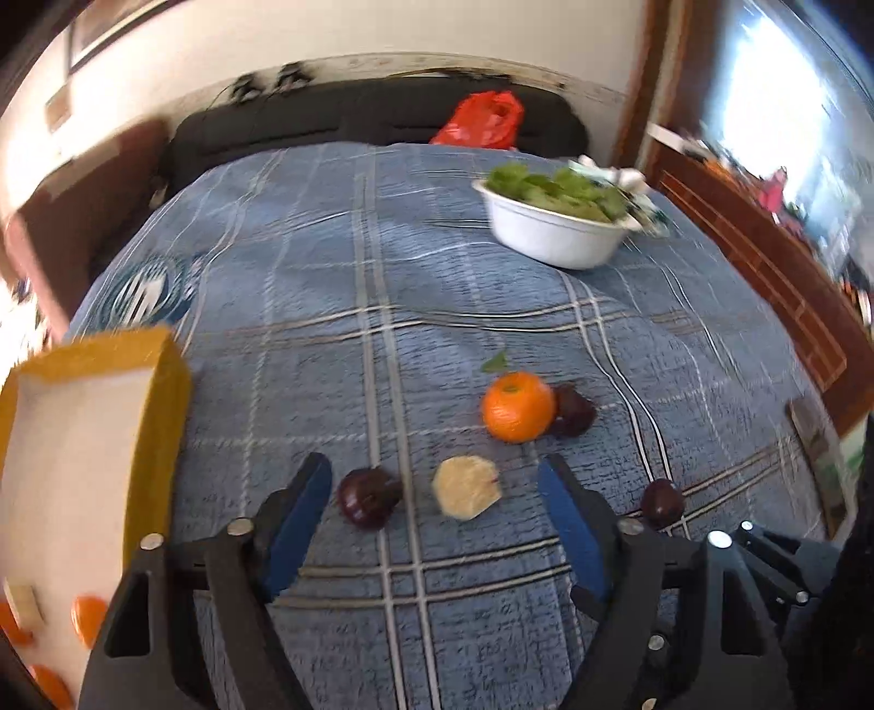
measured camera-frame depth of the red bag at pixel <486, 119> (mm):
773
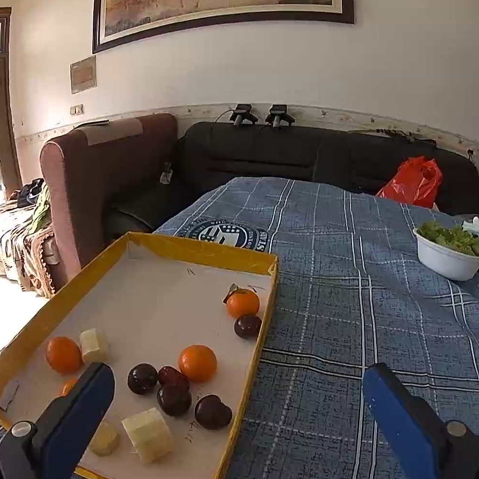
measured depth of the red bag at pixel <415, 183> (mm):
1025
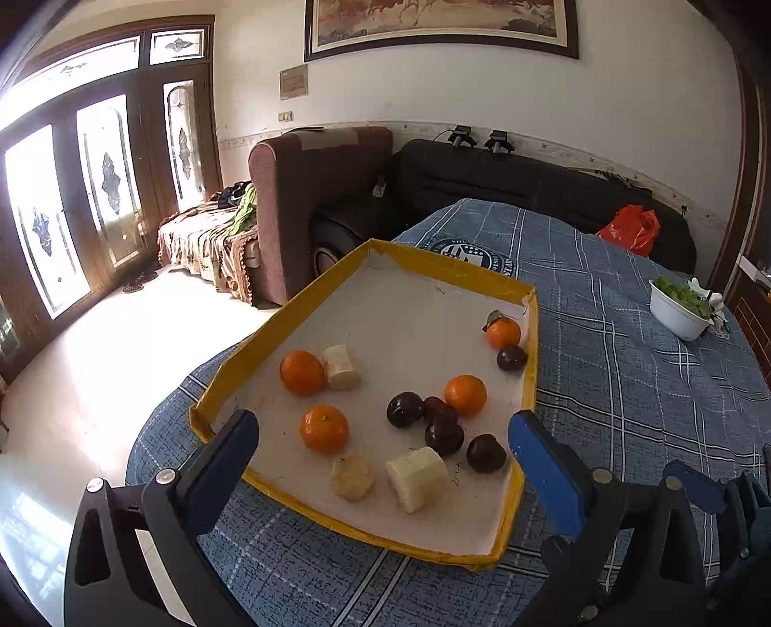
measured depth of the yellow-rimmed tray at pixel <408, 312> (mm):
341
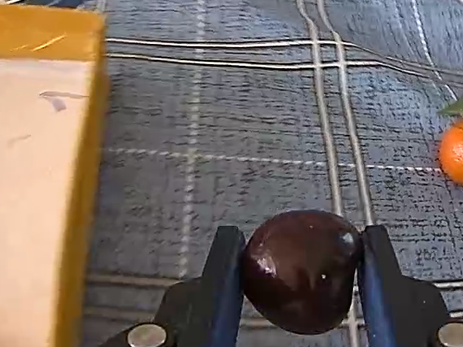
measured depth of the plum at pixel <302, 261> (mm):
107
